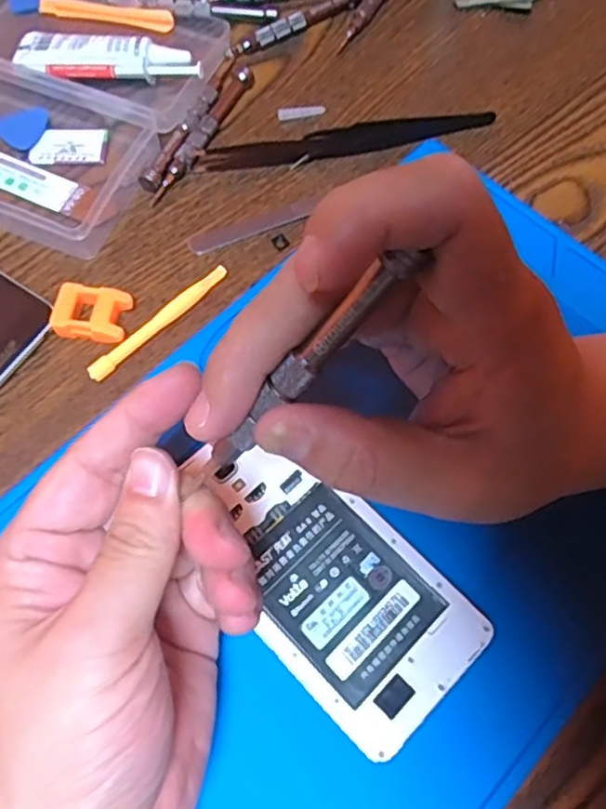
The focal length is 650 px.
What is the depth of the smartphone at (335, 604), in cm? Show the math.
Edge pixels: (217, 476), (441, 700)
Physical span parallel to the image plane ≈ 13.3 cm
Span in the image = √((441 − 217)² + (700 − 476)²) = 317 px
Depth = focal length × physical span ÷ span in the image = 650 × 13.3 ÷ 317 = 27.3 cm
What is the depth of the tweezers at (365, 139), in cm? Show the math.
Edge pixels: (199, 165), (495, 116)
Physical span parallel to the image plane ≈ 16.8 cm
Span in the image = √((495 − 199)² + (165 − 116)²) = 300 px
Depth = focal length × physical span ÷ span in the image = 650 × 16.8 ÷ 300 = 36.4 cm
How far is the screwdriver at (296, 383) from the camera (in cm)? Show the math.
Edge pixels: (413, 250), (191, 483)
Physical span parallel to the image plane ≈ 8.3 cm
Span in the image = √((413 − 191)² + (483 − 250)²) = 322 px
Depth = focal length × physical span ÷ span in the image = 650 × 8.3 ÷ 322 = 16.8 cm
